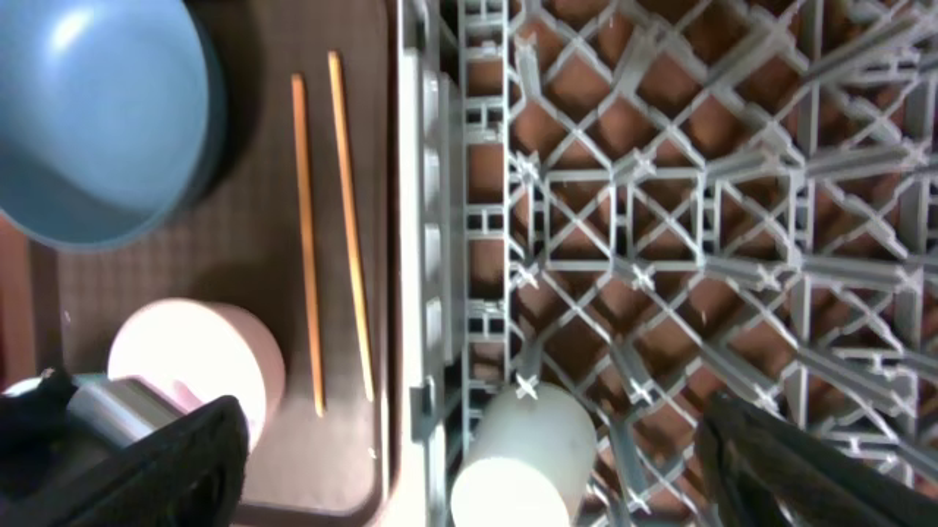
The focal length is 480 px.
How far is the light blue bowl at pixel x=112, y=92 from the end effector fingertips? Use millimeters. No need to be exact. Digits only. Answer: 409
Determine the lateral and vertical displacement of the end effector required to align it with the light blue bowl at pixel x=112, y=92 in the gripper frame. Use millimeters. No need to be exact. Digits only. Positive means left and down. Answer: +270, -39
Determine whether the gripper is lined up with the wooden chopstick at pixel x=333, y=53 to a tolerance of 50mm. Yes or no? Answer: no
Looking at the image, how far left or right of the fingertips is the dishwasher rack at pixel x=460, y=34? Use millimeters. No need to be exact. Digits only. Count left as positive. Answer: +4
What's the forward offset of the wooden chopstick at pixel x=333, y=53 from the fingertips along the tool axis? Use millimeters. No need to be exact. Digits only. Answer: 279
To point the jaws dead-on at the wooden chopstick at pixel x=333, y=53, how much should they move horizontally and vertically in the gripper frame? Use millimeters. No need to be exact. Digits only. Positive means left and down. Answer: +91, -66
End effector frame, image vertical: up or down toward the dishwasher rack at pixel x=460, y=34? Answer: up
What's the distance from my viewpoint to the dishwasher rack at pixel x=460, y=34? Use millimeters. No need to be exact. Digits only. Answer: 295
